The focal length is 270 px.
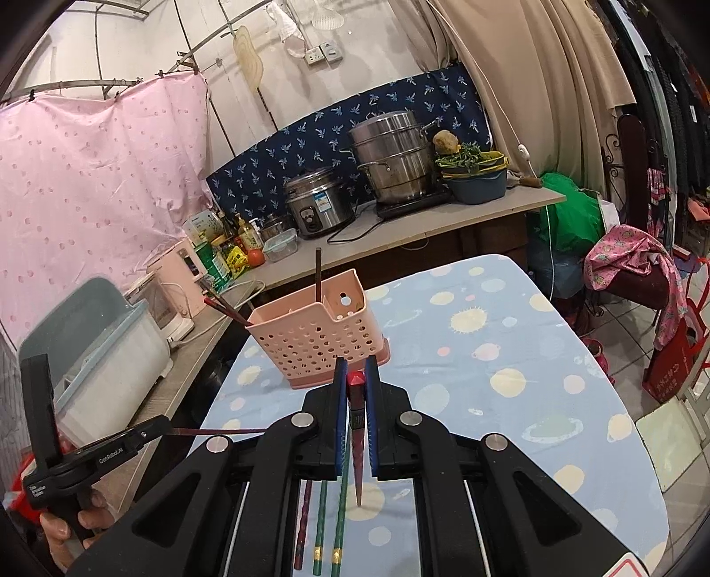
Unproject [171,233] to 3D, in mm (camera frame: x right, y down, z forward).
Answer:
(-826, -291, 1003)

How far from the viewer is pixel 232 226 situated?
123.6 cm

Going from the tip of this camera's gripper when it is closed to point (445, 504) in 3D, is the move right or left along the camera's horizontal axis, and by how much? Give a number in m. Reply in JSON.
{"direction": "right", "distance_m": 0.018}

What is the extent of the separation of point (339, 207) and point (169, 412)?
92.1 centimetres

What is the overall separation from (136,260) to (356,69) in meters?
1.305

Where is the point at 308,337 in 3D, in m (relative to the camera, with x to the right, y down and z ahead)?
(-0.071, 0.057, 0.395)

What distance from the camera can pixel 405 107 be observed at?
39.99 inches

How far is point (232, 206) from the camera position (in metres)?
1.336

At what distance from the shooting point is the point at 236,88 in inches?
41.29

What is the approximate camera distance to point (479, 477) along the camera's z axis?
5.8 centimetres

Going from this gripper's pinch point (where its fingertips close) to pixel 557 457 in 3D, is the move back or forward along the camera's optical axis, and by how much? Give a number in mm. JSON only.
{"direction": "forward", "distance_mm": 61}

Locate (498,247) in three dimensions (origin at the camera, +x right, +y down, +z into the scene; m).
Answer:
(0.492, -0.179, 0.857)

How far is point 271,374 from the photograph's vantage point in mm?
517

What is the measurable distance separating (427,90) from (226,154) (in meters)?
1.096

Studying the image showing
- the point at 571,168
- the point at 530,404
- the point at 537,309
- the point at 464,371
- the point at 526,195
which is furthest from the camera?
the point at 571,168

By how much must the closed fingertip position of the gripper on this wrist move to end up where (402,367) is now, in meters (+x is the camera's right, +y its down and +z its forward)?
(0.068, 0.068, 0.273)

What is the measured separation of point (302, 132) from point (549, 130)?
1153 mm

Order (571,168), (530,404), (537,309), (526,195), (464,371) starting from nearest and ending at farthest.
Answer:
(530,404) → (464,371) → (537,309) → (526,195) → (571,168)

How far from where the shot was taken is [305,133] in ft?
3.625

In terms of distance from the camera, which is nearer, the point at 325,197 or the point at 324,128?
the point at 325,197

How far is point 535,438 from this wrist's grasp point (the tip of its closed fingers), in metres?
0.242

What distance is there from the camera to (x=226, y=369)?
0.779 meters

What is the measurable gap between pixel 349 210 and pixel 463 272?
2.198ft

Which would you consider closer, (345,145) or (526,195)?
(526,195)

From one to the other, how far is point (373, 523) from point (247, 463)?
0.252 metres

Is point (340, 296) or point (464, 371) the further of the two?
point (340, 296)

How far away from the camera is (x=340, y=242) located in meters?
0.938
